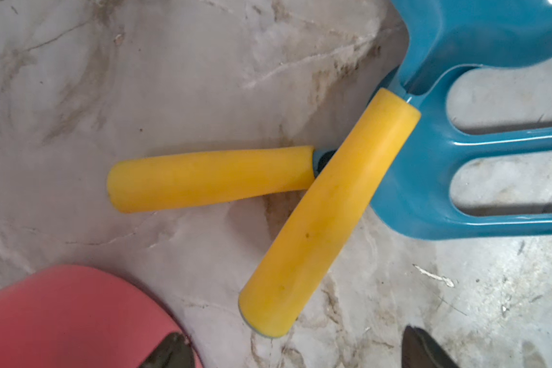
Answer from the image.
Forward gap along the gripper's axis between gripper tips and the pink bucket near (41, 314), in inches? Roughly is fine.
about 2 inches
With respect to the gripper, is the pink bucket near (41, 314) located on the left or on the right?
left
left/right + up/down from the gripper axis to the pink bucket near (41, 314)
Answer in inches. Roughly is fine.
left by 5 inches, then down by 2 inches
